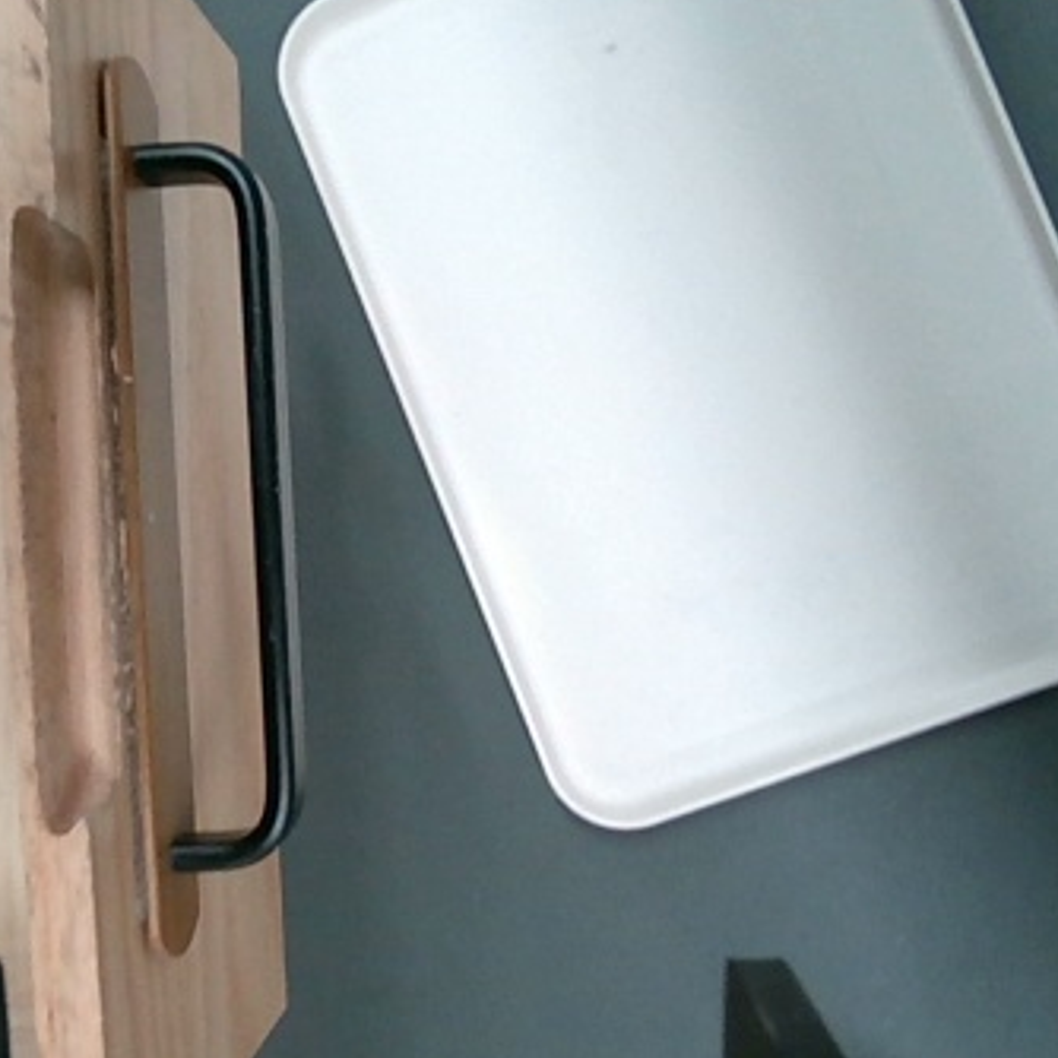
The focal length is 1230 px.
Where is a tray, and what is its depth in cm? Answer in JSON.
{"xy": [736, 331], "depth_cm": 51.4}
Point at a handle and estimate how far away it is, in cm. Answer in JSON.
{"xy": [156, 163], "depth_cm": 27.8}
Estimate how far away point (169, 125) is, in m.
0.317
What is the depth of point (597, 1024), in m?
0.531
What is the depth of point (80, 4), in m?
0.262
